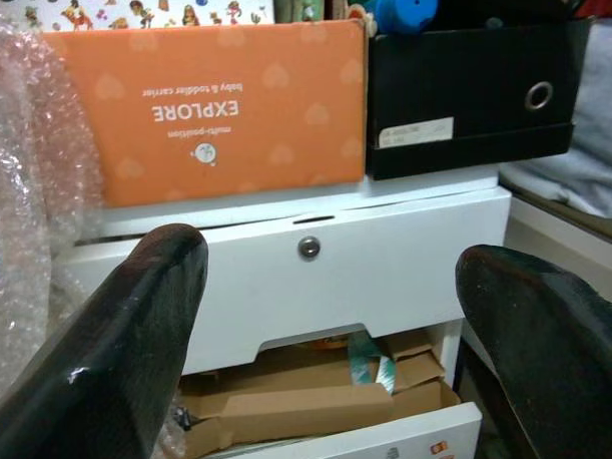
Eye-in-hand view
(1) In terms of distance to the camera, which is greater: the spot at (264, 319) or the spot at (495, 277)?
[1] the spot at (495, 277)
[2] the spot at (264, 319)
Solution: 2
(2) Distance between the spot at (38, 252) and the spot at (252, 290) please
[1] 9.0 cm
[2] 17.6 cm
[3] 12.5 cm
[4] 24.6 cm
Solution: 2
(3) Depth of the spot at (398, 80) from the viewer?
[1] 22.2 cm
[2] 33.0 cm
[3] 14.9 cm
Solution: 2
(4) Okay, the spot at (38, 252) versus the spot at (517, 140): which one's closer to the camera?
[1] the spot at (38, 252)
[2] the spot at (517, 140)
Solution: 1
